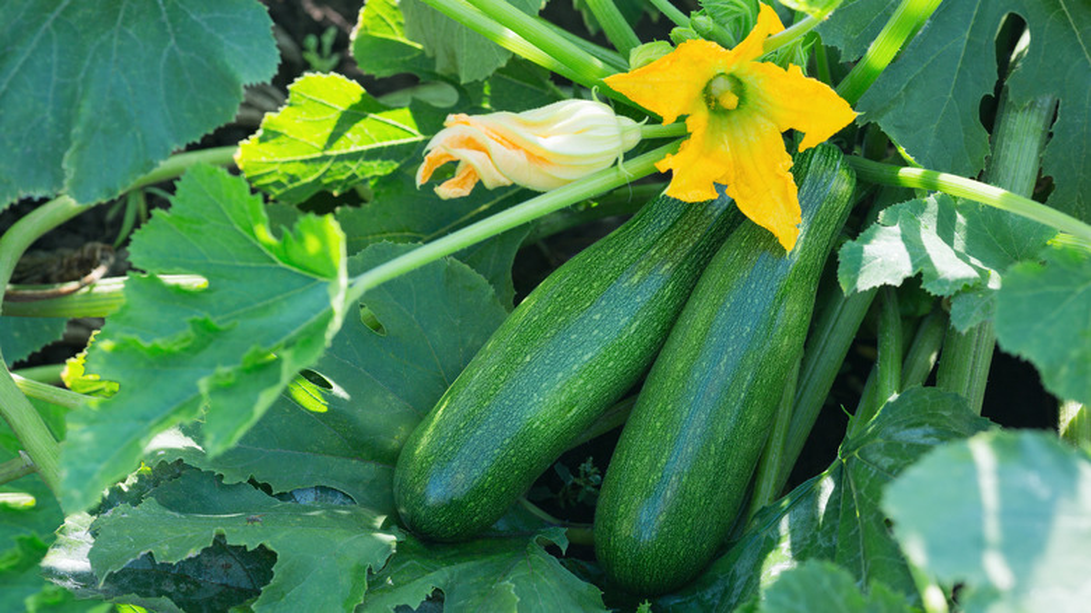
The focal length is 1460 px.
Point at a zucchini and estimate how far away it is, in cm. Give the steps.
Pixel: (716, 393)
Endpoints: (624, 587), (834, 150)
Span in pixels = √((834 − 624)² + (587 − 150)²) = 485 px
Real span ≈ 20.4 cm
Distance = focal length × real span / span in pixels = 1460 × 20.4 / 485 = 61.4 cm
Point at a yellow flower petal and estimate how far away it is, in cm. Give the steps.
Pixel: (761, 177)
Endpoints: (739, 121), (790, 249)
Span in pixels = √((790 − 739)² + (249 − 121)²) = 138 px
Real span ≈ 5.7 cm
Distance = focal length × real span / span in pixels = 1460 × 5.7 / 138 = 60.3 cm
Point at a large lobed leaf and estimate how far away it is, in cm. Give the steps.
Pixel: (364, 386)
Endpoints: (227, 479), (484, 280)
Span in pixels = √((484 − 227)² + (479 − 280)²) = 325 px
Real span ≈ 14.5 cm
Distance = focal length × real span / span in pixels = 1460 × 14.5 / 325 = 65.1 cm
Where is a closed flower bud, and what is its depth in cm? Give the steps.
Pixel: (529, 147)
Endpoints: (423, 164), (638, 130)
Span in pixels = √((638 − 423)² + (164 − 130)²) = 218 px
Real span ≈ 8.9 cm
Distance = focal length × real span / span in pixels = 1460 × 8.9 / 218 = 59.6 cm
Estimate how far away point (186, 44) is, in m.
0.59
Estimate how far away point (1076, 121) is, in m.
0.65
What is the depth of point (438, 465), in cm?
61.8
